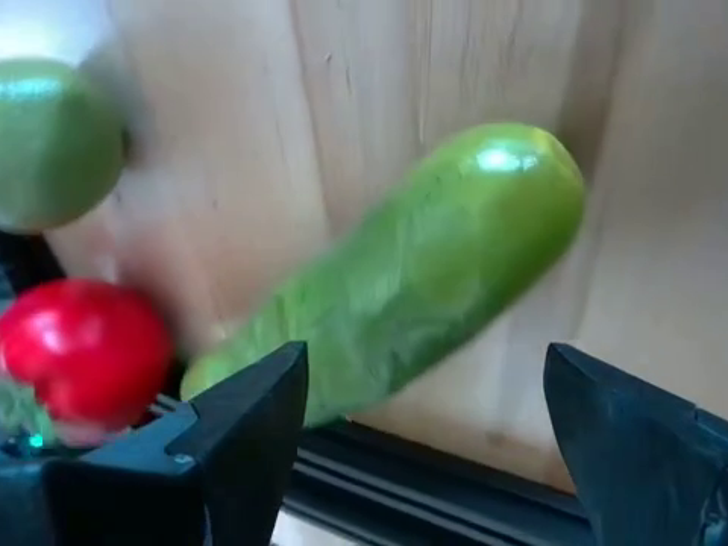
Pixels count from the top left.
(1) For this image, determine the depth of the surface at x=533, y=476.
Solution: About 7.5 inches.
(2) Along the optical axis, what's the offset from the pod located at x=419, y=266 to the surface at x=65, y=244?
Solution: It's 5.3 inches deeper.
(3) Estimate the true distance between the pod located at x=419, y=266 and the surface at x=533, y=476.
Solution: My estimate is 5.1 inches.
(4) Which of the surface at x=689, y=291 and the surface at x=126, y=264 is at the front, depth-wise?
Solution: The nearer one is the surface at x=689, y=291.
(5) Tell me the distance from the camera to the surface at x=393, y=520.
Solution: Close to 9.3 inches.
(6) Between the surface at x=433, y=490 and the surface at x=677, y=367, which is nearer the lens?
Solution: The surface at x=677, y=367, it seems.
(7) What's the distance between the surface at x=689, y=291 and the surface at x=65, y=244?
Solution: Somewhere around 10.1 inches.
